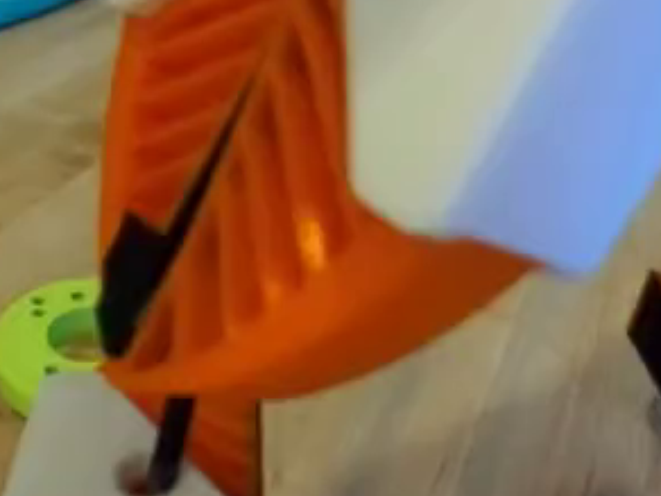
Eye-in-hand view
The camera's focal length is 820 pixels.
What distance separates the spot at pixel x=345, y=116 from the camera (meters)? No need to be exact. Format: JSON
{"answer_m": 0.11}
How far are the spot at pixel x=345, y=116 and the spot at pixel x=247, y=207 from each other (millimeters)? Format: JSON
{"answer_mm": 21}
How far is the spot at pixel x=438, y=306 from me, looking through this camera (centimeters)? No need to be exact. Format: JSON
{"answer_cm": 11}
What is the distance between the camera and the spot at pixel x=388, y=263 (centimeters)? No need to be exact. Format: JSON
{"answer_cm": 10}
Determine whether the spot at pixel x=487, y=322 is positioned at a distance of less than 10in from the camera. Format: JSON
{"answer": false}
